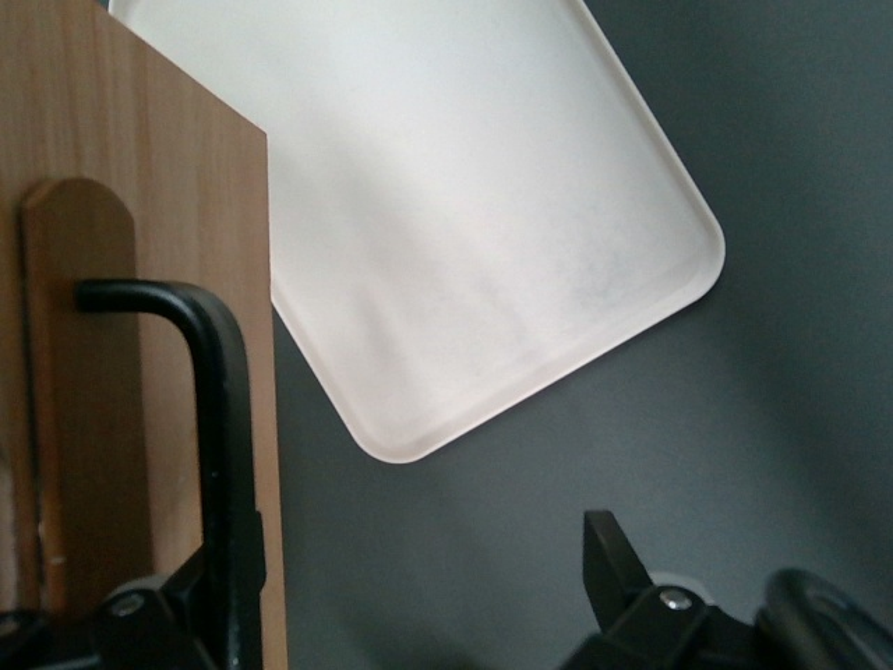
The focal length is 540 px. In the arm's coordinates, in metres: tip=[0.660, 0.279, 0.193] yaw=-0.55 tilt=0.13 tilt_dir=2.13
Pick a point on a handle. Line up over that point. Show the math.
Handle: pixel (225, 419)
Going straight down, the gripper lands at: (476, 393)
Error right in the image ≈ -0.030 m
Error up in the image ≈ 0.040 m, after correcting for the viewing angle (in raw pixels, the point is below the landing spot)
Image right, in the arm's axes = (cos(yaw), sin(yaw)) = (cos(-0.55), sin(-0.55)) = (0.853, -0.523)
Image up, in the arm's axes = (-sin(yaw), cos(yaw)) = (0.523, 0.853)
Move = error right · image right + error up · image up = -0.030 · (0.853, -0.523) + 0.040 · (0.523, 0.853) = (-0.005, 0.050) m
New position = tip + move = (0.660, 0.279) + (-0.005, 0.050) = (0.655, 0.329) m
Length of the move = √((-0.005)² + 0.050²) = 0.050 m
Lined up before the move (within 0.02 m)? 0.050 ≥ 0.02, so no
